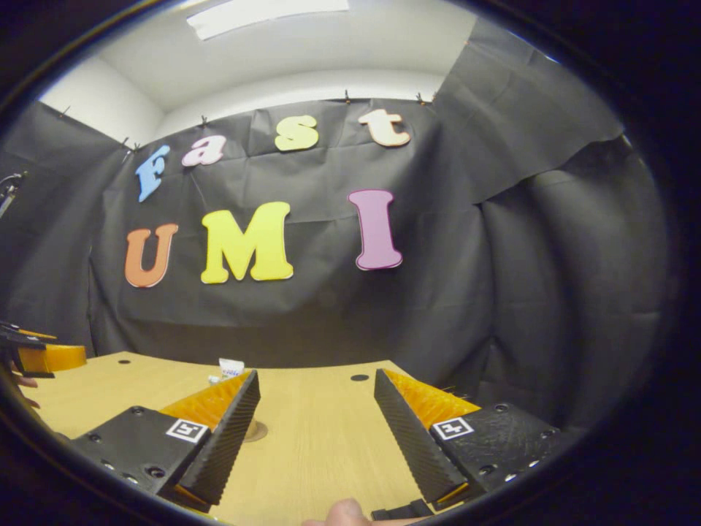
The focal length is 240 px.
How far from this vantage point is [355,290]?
31.27 inches

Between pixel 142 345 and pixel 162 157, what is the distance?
3.987 feet

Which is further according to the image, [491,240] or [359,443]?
[491,240]

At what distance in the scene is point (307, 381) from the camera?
63.5 centimetres

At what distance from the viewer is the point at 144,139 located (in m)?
1.137

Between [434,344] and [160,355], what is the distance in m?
1.119

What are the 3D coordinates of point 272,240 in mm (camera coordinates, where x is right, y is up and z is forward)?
(-289, 96, 827)

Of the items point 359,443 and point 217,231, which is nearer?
point 359,443

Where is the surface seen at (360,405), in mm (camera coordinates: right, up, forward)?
(38, -396, 479)

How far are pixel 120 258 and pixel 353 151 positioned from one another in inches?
51.71

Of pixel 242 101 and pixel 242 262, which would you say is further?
pixel 242 101

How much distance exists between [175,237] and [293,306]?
650 millimetres

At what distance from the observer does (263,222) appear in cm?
84.5

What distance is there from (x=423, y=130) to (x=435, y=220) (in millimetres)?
534

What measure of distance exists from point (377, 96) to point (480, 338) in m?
1.494

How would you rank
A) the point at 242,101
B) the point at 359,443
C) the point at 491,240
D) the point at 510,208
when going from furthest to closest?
the point at 242,101
the point at 491,240
the point at 510,208
the point at 359,443

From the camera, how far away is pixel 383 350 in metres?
0.792

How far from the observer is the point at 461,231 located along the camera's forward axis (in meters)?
0.810

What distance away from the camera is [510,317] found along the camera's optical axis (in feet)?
2.143

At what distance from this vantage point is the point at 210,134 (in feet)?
3.155

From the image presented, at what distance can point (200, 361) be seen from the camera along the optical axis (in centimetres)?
70.0

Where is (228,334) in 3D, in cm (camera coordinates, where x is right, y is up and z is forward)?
(-44.2, -30.2, 73.4)

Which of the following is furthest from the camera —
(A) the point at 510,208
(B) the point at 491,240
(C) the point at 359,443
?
(B) the point at 491,240
